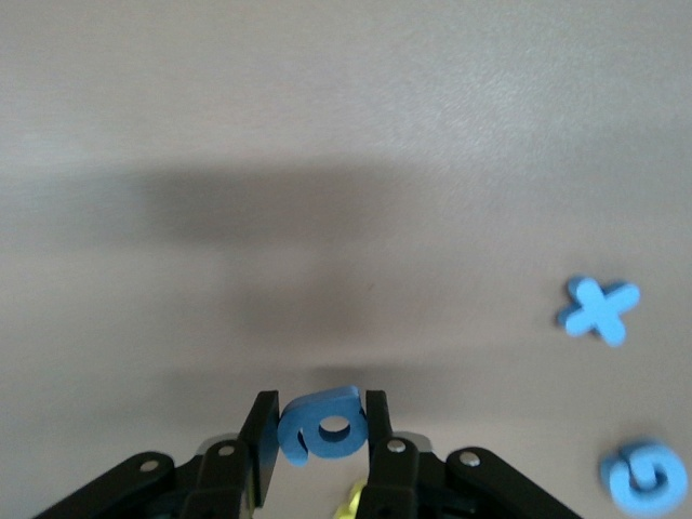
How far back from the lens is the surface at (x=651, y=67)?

about 145 mm

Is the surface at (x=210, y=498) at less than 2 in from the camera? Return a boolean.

false

